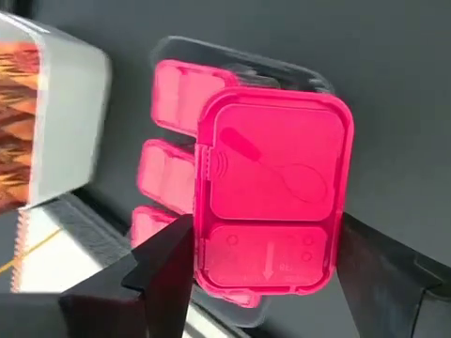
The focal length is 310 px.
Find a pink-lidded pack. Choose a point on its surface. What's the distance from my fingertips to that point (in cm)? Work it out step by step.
Where the fingertips would meet: at (270, 225), depth ~ 11.0 cm
Pink-lidded pack: at (273, 145), depth ~ 8.9 cm
Ahead = object depth - fingertip depth = 8.9 - 11.0 = -2.1 cm
Right of the fingertips ~ -0.1 cm
Down from the fingertips ~ -2.7 cm
Distance = sqrt(ahead**2 + right**2 + down**2) = sqrt((-2.1)**2 + (-0.1)**2 + (-2.7)**2) = 3.4 cm
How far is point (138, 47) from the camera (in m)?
0.32
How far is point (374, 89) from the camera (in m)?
0.23
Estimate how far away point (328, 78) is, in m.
0.24
